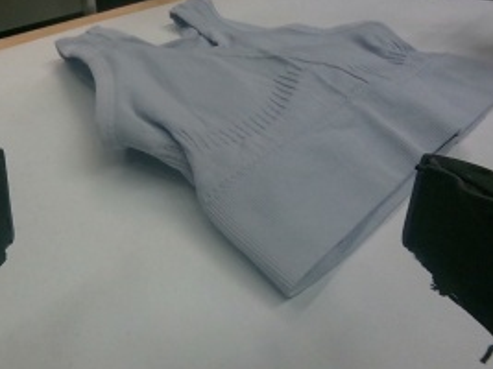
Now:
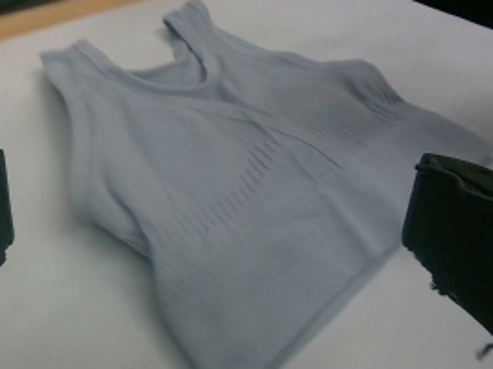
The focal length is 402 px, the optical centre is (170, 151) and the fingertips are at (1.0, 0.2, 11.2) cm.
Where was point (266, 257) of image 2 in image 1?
[309, 158]
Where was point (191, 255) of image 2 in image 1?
[230, 159]
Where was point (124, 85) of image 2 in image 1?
[141, 44]
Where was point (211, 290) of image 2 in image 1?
[257, 186]
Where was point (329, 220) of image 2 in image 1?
[367, 128]
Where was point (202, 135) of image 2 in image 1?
[223, 71]
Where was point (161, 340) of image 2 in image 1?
[211, 248]
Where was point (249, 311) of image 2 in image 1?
[301, 203]
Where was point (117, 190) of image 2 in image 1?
[145, 111]
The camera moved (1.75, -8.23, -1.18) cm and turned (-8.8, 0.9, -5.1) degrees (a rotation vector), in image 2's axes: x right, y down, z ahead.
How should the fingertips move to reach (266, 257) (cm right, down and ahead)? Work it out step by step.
Match in image 1: (309, 158)
Lens distortion: small
With the camera's turn undone = (309, 158) rotated by (8.8, -0.9, 5.1) degrees = (304, 108)
Shift in y = 108 − 257 = -149 px
Pixels from centre = 108 − 151 = -43 px
Depth = (focal length × move down − pixels from centre × move ahead) / shift = (402 × (-8.23) − (-43) × (-1.18)) / (-149) = (-3308.46 − 50.74) / (-149) = -3359.2 / (-149) = 22.5 cm
Right of the camera = (x − centre x) × depth / focal length = (266 − 170) × 22.5 / 402 = 5.4 cm
Down from the camera = (y − centre y) × depth / focal length = (257 − 151) × 22.5 / 402 = 5.9 cm
Offset = (right, down, depth) − fingertips = (5.4, 5.9, 22.5) − (1.0, 0.2, 11.2) = (4.4, 5.7, 11.3) cm
Between the fingers? no
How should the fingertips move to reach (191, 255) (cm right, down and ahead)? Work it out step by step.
Match in image 1: (230, 159)
Lens distortion: small
With the camera's turn undone = (230, 159) rotated by (8.8, -0.9, 5.1) degrees = (226, 102)
Shift in y = 102 − 255 = -153 px
Pixels from centre = 102 − 151 = -49 px
Depth = (focal length × move down − pixels from centre × move ahead) / shift = (402 × (-8.23) − (-49) × (-1.18)) / (-153) = (-3308.46 − 57.82) / (-153) = -3366.28 / (-153) = 22.0 cm
Right of the camera = (x − centre x) × depth / focal length = (191 − 170) × 22.0 / 402 = 1.1 cm
Down from the camera = (y − centre y) × depth / focal length = (255 − 151) × 22.0 / 402 = 5.7 cm
Offset = (right, down, depth) − fingertips = (1.1, 5.7, 22.0) − (1.0, 0.2, 11.2) = (0.1, 5.5, 10.8) cm
Between the fingers? no
